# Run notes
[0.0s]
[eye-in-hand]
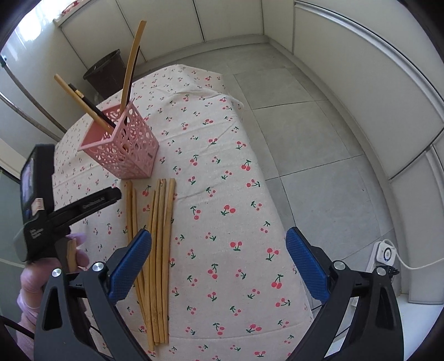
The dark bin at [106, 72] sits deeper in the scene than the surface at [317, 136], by 8.1 centimetres.
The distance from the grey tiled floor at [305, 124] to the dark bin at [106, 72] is 97.9 centimetres.
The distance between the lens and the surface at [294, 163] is 50.2 centimetres.
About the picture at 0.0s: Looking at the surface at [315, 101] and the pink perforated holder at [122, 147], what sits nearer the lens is the pink perforated holder at [122, 147].
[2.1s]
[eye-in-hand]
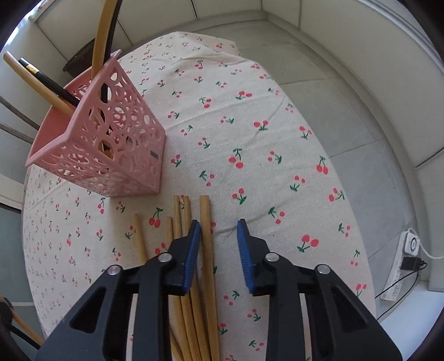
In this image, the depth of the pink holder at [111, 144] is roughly 8.4 centimetres.
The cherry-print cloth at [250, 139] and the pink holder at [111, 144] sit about 11.2 centimetres from each other.
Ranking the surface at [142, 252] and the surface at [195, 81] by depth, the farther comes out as the surface at [195, 81].
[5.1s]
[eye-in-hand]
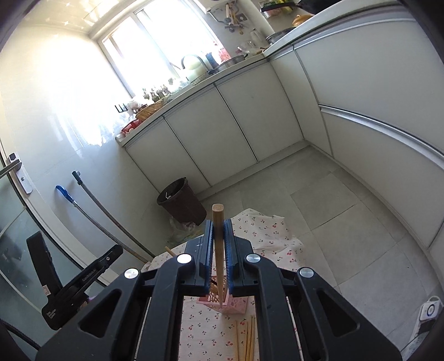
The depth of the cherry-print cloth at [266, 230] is 52.8 centimetres.
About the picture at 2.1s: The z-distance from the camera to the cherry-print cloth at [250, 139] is 14.7 centimetres.
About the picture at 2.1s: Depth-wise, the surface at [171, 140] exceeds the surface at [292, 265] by 9.6 centimetres.
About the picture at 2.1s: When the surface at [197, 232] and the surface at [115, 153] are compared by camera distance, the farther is the surface at [197, 232].
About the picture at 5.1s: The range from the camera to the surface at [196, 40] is 123.0 centimetres.
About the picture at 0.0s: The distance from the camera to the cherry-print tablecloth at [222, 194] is 22.1 centimetres.
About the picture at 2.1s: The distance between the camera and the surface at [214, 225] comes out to 13.1 centimetres.
